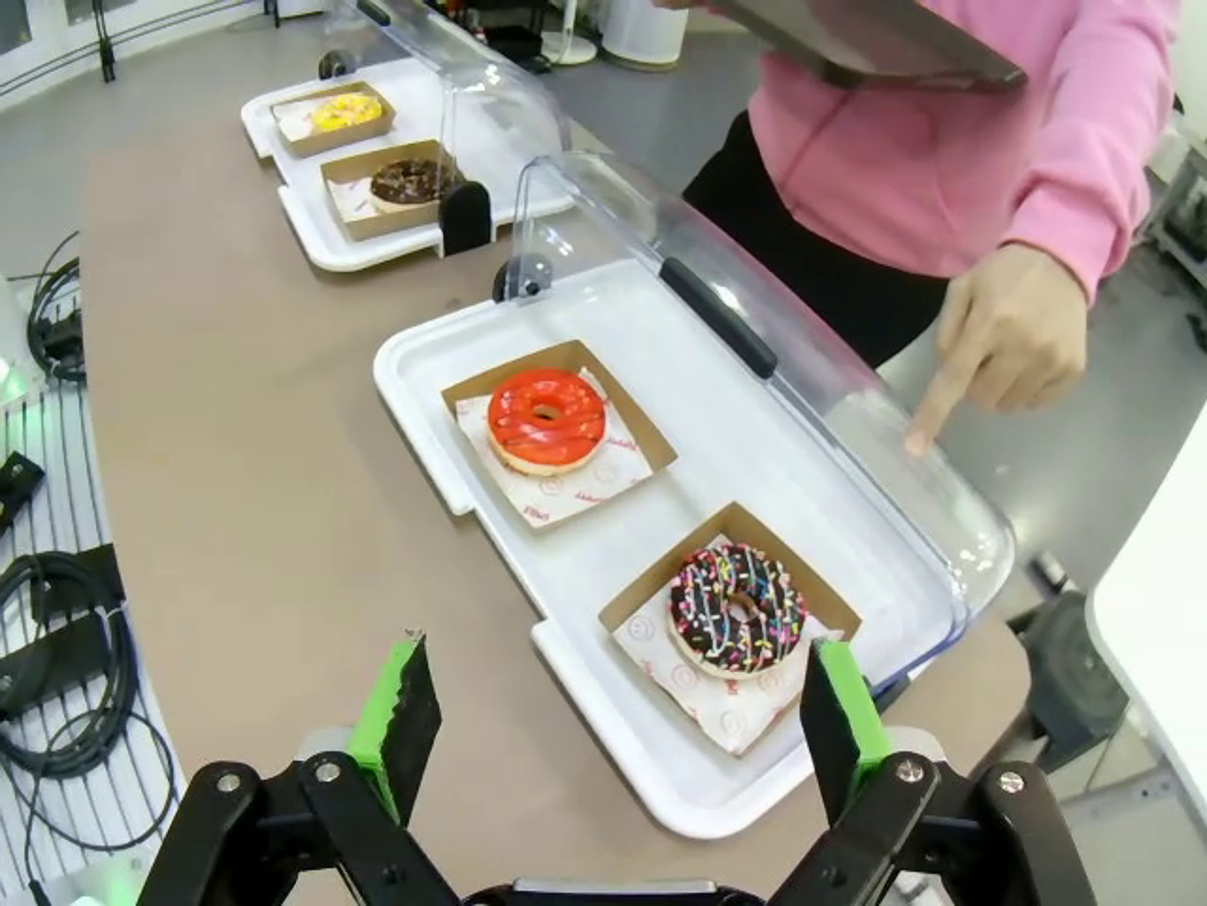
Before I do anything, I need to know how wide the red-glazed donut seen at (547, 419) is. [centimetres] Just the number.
8.6
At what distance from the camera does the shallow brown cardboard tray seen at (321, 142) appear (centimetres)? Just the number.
72.3
